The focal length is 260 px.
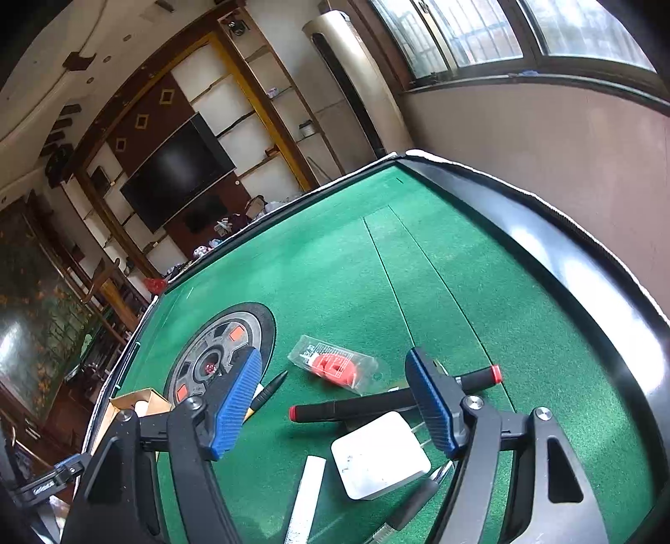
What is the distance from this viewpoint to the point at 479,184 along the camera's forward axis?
0.307m

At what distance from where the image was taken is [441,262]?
250 mm

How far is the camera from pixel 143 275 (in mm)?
2545

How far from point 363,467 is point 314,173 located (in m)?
2.325

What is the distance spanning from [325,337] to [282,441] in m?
0.111

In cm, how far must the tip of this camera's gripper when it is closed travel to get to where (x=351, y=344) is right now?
10.4

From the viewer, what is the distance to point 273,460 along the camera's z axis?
6.68 inches

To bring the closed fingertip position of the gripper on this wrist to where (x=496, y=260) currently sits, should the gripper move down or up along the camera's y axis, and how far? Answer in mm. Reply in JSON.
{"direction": "up", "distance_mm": 57}

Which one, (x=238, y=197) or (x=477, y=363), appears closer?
(x=477, y=363)

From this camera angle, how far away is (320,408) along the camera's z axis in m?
0.161

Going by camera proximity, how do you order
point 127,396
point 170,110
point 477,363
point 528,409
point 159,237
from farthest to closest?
point 159,237, point 170,110, point 127,396, point 477,363, point 528,409

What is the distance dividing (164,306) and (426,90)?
178.6 centimetres

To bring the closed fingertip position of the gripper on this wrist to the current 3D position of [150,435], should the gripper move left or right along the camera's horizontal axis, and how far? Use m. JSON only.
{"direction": "left", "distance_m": 0.061}

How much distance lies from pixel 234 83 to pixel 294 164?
99.4 cm

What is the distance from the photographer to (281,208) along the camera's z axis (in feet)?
2.107

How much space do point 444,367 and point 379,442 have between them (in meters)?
0.074

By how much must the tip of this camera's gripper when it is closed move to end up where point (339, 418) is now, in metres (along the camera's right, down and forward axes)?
(0.003, 0.055, 0.026)

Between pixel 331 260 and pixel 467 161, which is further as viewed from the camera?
pixel 467 161

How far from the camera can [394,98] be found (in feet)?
5.191

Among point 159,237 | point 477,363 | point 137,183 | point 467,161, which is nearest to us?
point 477,363

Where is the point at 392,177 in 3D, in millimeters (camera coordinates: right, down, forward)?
(120, -214, 489)

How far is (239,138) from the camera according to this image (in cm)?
196.7

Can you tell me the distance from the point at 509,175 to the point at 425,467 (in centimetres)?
130.9

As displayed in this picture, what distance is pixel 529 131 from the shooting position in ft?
2.155

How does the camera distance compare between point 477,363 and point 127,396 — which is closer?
point 477,363

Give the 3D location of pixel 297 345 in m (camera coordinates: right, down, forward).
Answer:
(-0.035, 0.061, 0.241)

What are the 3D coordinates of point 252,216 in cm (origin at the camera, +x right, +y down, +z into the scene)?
(-76.0, -60.9, 226.2)
